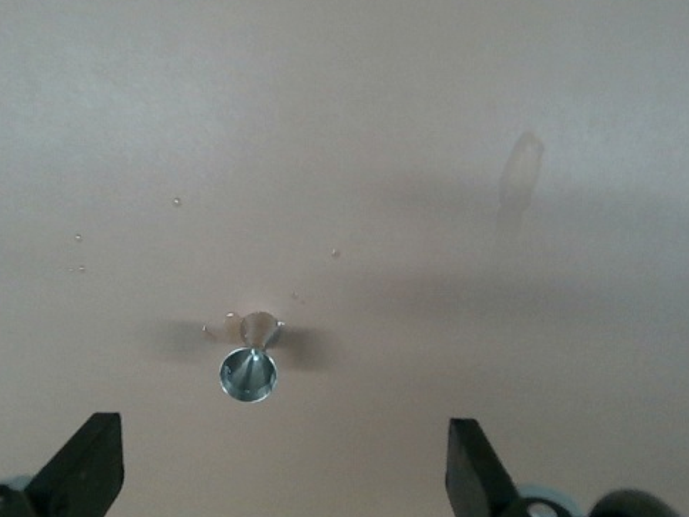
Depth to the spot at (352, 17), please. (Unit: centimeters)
about 51.8cm
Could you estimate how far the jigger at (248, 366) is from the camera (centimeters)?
about 46.7cm
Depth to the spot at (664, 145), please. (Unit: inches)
about 22.2in
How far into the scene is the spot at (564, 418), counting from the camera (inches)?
about 24.3in
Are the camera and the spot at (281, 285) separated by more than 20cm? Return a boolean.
true
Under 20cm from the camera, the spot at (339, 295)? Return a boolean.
false
